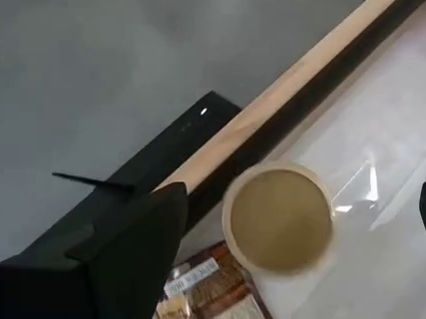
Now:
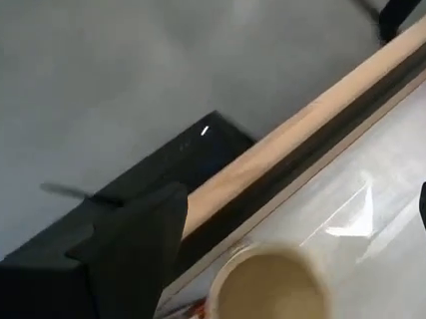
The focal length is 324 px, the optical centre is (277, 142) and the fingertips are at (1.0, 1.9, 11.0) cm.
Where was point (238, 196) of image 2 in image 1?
[238, 150]
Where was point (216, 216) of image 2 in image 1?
[219, 170]
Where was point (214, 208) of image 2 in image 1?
[217, 163]
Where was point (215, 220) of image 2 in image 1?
[219, 173]
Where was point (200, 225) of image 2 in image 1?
[205, 179]
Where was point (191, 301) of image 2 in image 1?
[206, 247]
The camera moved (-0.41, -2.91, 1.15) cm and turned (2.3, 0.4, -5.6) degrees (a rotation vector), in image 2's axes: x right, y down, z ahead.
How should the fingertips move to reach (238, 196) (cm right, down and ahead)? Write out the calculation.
Match in image 1: (238, 150)
Lens distortion: small
Corrected for the turn = (238, 150) rotated by (-2.3, -0.4, 5.6) degrees = (234, 159)
Shift in y = 159 - 196 = -37 px
Pixels from centre = 159 - 142 = 17 px
Depth = (focal length * move down - pixels from centre * move ahead) / shift = (324 * (-2.91) - 17 * 1.15) / (-37) = (-942.84 - 19.55) / (-37) = -962.39 / (-37) = 26.0 cm
Right of the camera = (x - centre x) * depth / focal length = (238 - 277) * 26.0 / 324 = -3.1 cm
Down from the camera = (y - centre y) * depth / focal length = (196 - 142) * 26.0 / 324 = 4.3 cm
Offset = (right, down, depth) - fingertips = (-3.1, 4.3, 26.0) - (1.0, 1.9, 11.0) = (-4.1, 2.4, 15.0) cm
Between the fingers? no
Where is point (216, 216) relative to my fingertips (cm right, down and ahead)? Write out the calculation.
Match in image 1: (219, 170)
Lens distortion: small
Corrected for the turn = (219, 170) rotated by (-2.3, -0.4, 5.6) degrees = (213, 177)
Shift in y = 177 - 216 = -39 px
Pixels from centre = 177 - 142 = 35 px
Depth = (focal length * move down - pixels from centre * move ahead) / shift = (324 * (-2.91) - 35 * 1.15) / (-39) = (-942.84 - 40.25) / (-39) = -983.09 / (-39) = 25.2 cm
Right of the camera = (x - centre x) * depth / focal length = (216 - 277) * 25.2 / 324 = -4.7 cm
Down from the camera = (y - centre y) * depth / focal length = (216 - 142) * 25.2 / 324 = 5.8 cm
Offset = (right, down, depth) - fingertips = (-4.7, 5.8, 25.2) - (1.0, 1.9, 11.0) = (-5.7, 3.9, 14.2) cm
Between the fingers? no
